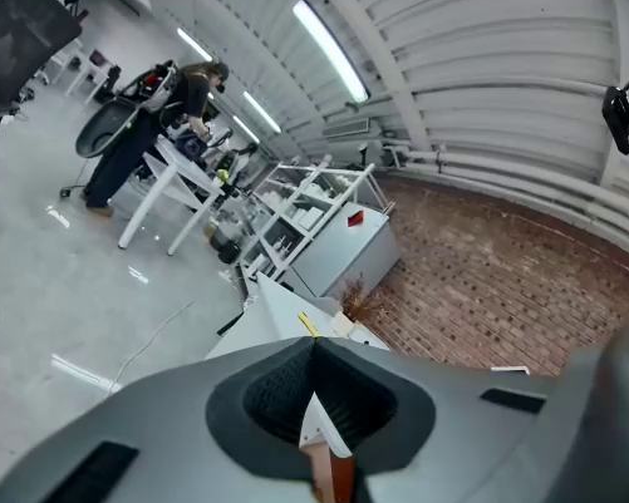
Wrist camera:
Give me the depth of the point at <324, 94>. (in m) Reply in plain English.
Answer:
The camera sees the point at <324, 94> at a depth of 2.53 m.
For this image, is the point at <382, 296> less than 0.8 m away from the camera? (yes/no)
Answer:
No.
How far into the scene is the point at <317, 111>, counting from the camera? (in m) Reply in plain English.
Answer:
The distance between the lens and the point at <317, 111> is 2.97 m.
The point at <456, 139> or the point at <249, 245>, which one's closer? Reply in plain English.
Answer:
Of the point at <249, 245> and the point at <456, 139>, the lower depth value goes to the point at <456, 139>.
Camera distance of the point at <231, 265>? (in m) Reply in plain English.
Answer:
From the viewpoint of this photo, the point at <231, 265> is 2.56 m away.
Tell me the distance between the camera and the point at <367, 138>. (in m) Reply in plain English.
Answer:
From where the picture was taken, the point at <367, 138> is about 2.45 m away.
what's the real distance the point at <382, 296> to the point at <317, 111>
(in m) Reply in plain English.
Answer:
Measured point to point, the point at <382, 296> and the point at <317, 111> are 3.29 m apart.
